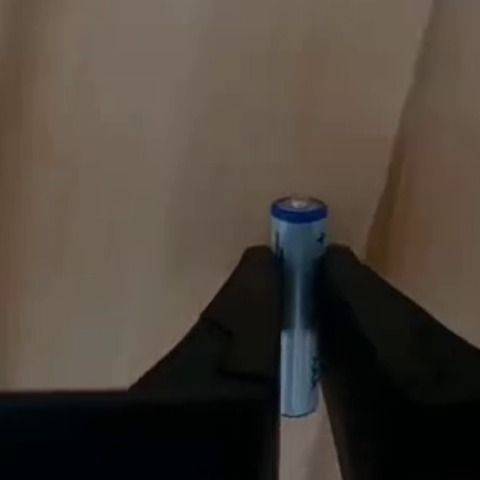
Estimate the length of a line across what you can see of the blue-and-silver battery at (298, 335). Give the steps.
Real span ≈ 4.4 cm
Opposite edges: (298, 196), (298, 416)
Span in the image = 416 − 196 = 220 px
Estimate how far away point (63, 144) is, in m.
0.11
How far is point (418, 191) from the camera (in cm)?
11.0
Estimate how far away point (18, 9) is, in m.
0.10
